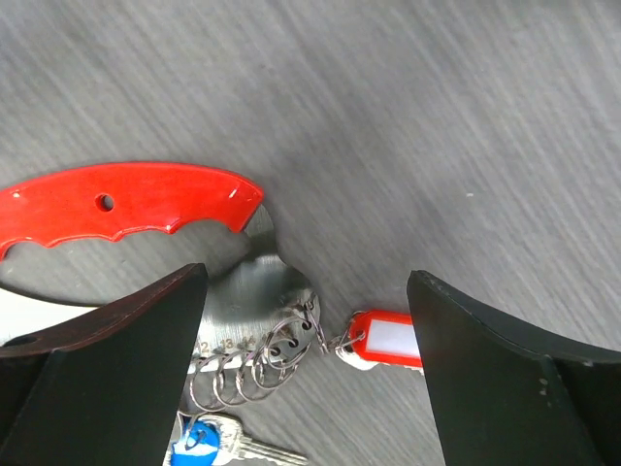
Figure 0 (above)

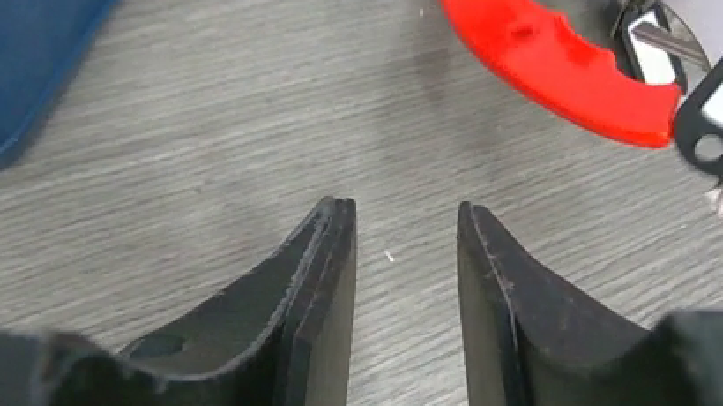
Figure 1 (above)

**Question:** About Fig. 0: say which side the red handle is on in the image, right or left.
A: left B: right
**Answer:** A

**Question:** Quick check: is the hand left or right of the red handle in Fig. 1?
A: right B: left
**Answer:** B

